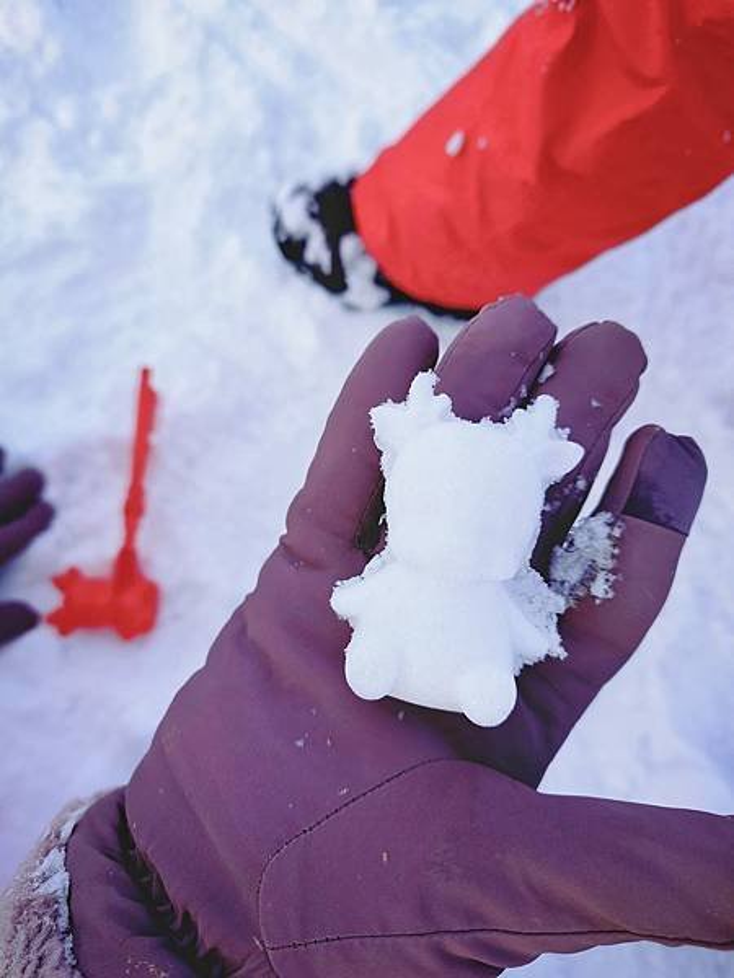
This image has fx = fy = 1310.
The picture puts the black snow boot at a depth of one thousand one hundred four millimetres.
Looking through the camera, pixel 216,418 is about one thousand ninety-two millimetres away.
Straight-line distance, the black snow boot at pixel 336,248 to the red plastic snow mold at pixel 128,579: three hundred twenty-six millimetres.
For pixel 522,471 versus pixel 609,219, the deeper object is pixel 609,219.
